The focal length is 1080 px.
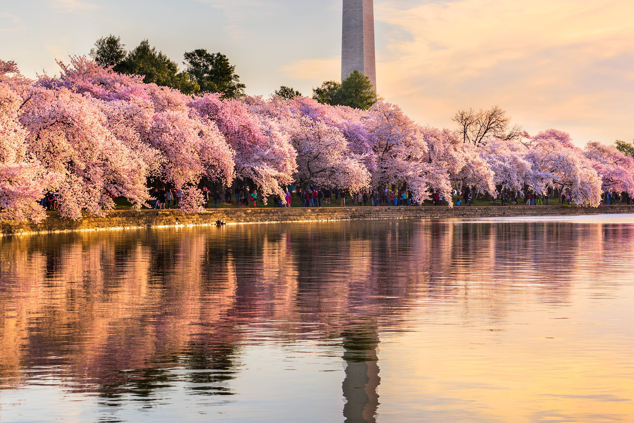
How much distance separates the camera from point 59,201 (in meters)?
61.0

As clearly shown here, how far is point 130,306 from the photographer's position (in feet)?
69.7

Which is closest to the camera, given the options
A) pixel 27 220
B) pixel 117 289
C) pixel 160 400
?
pixel 160 400

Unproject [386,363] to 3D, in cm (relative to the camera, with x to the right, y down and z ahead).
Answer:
(91, 199, 1442)

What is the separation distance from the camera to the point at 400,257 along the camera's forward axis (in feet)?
125

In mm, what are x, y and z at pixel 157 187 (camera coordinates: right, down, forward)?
(-11716, -1751, 79081)

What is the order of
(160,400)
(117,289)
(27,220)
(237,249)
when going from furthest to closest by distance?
(27,220)
(237,249)
(117,289)
(160,400)

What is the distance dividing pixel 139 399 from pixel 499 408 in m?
3.86

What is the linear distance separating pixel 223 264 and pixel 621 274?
38.7ft

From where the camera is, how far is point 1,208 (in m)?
56.9

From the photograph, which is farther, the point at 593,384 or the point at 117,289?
the point at 117,289

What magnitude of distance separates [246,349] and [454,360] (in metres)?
3.03

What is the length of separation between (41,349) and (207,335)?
2.84 metres

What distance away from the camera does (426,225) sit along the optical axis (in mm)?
79302

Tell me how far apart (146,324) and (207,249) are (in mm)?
24684

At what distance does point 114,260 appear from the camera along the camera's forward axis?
3544 centimetres

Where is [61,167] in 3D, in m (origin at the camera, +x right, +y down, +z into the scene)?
(-14.44, -2.45, 60.49)

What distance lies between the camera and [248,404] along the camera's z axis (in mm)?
11652

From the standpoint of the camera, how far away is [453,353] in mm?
15383

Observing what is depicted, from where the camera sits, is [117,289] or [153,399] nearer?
[153,399]

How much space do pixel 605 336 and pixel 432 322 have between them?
9.57 ft

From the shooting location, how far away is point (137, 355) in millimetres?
15055

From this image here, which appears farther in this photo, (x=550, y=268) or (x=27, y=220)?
(x=27, y=220)
